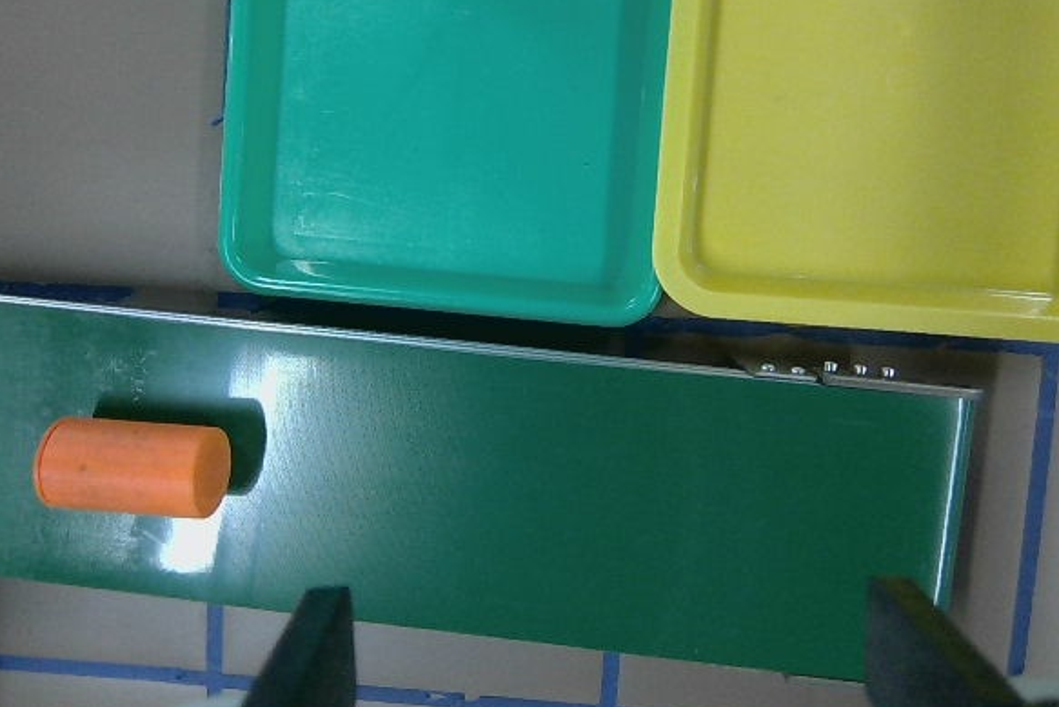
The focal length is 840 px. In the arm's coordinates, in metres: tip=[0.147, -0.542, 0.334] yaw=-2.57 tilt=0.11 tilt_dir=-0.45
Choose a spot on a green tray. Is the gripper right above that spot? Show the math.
Green tray: pixel (447, 59)
Spot straight below the gripper: (599, 404)
Gap right in the image ~ -0.083 m
Gap up in the image ~ 0.191 m
Image right, in the arm's axes = (cos(yaw), sin(yaw)) = (cos(-2.57), sin(-2.57)) = (-0.841, -0.541)
Image up, in the arm's axes = (-sin(yaw), cos(yaw)) = (0.541, -0.841)
Move = gap right * image right + gap up * image up = -0.083 * (-0.841, -0.541) + 0.191 * (0.541, -0.841) = (0.173, -0.116) m
New position = tip + move = (0.147, -0.542) + (0.173, -0.116) = (0.320, -0.658) m
Distance to move = sqrt(0.173**2 + (-0.116)**2) = 0.208 m
Lined up (within 0.02 m)? 0.208 >= 0.02, so no
